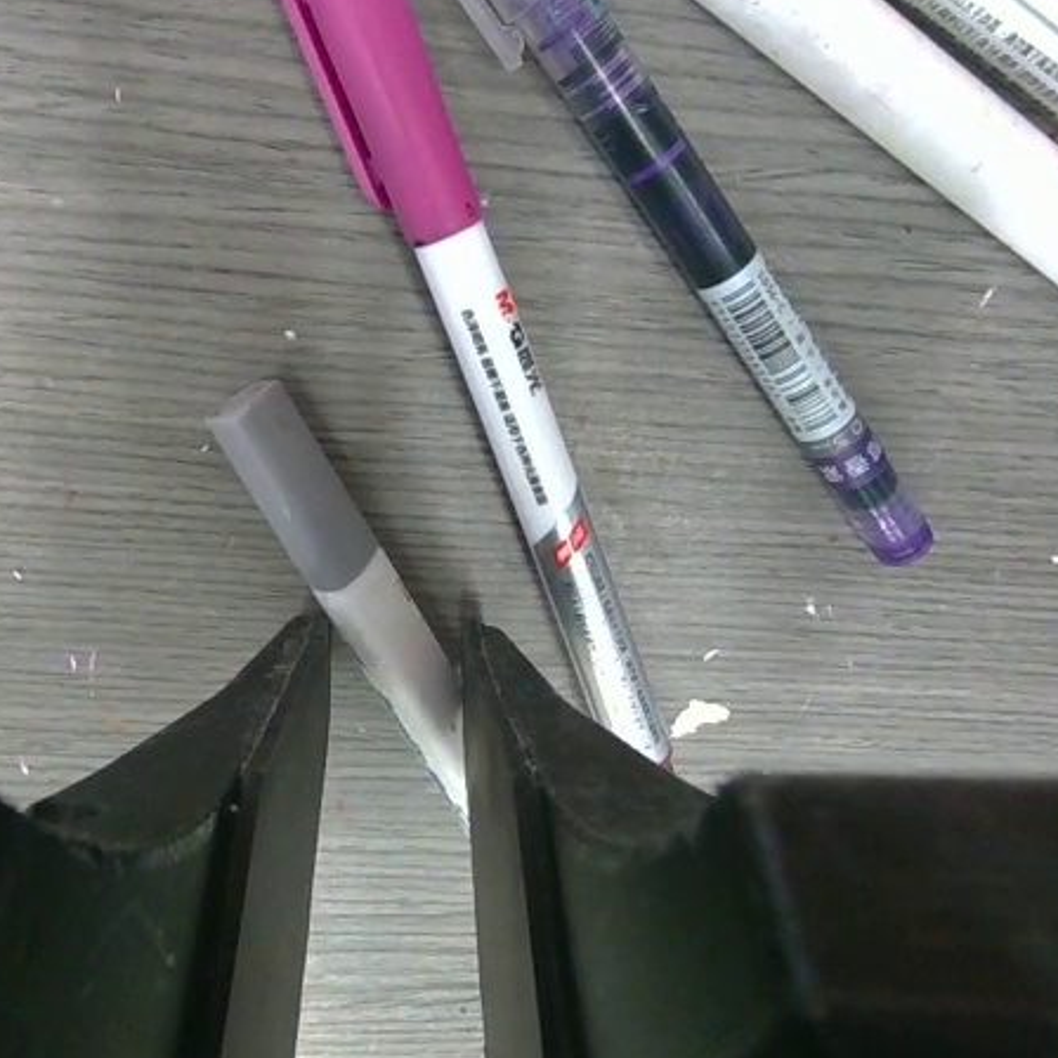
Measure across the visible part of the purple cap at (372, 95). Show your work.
Actual size ≈ 1.4 cm
Edge pixels: (329, 113), (430, 73)
Size in the image = sqrt((430 - 329)^2 + (113 - 73)^2) = 109 px
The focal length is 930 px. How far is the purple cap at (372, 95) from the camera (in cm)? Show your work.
Distance = focal length * actual size / size in the image = 930 * 1.4 / 109 = 11.9 cm
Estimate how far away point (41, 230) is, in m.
0.12
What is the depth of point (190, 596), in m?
0.15
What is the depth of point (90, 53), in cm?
11.8
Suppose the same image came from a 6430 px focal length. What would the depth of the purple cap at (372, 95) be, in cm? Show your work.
Distance = focal length * actual size / size in the image = 6430 * 1.4 / 109 = 82.6 cm
